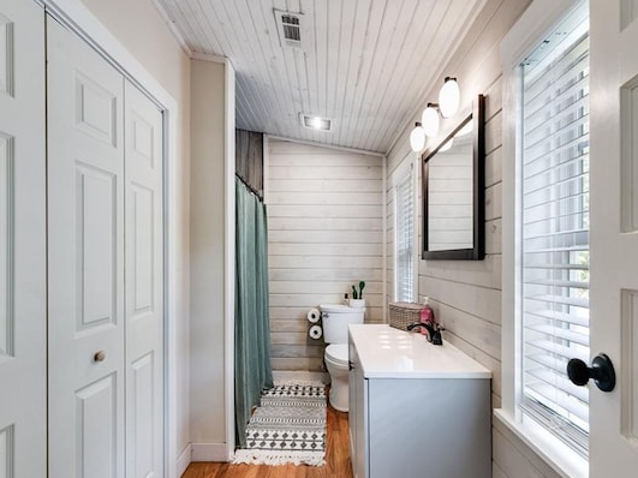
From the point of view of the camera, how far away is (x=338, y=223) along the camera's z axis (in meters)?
3.45

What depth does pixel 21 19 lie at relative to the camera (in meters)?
0.93

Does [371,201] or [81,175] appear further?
[371,201]

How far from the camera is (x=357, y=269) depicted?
345 cm

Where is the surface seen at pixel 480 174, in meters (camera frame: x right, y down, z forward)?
(0.65, -0.26, 1.42)

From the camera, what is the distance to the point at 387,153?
3.40 metres

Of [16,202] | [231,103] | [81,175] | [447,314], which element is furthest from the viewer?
[231,103]

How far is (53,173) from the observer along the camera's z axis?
1.04 meters

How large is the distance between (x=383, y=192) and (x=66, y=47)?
9.11 ft

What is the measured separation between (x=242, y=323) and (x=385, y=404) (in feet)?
4.19

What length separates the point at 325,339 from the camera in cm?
321

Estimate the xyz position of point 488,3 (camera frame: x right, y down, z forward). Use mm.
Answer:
(651, -909, 1359)

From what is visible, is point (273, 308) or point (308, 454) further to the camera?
point (273, 308)

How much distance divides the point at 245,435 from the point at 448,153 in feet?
6.98

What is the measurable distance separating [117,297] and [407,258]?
6.73ft

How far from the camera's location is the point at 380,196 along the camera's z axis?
11.4 ft

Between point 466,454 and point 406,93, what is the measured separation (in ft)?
6.47

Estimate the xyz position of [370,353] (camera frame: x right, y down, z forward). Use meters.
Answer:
(0.23, 0.52, 1.59)

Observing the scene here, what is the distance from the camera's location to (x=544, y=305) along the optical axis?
1.07 m

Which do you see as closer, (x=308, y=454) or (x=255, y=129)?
(x=308, y=454)

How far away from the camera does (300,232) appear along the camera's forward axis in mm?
3428

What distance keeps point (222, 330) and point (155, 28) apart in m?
1.64

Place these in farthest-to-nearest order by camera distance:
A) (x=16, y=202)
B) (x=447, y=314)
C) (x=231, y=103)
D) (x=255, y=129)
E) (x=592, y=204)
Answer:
(x=255, y=129)
(x=231, y=103)
(x=447, y=314)
(x=16, y=202)
(x=592, y=204)
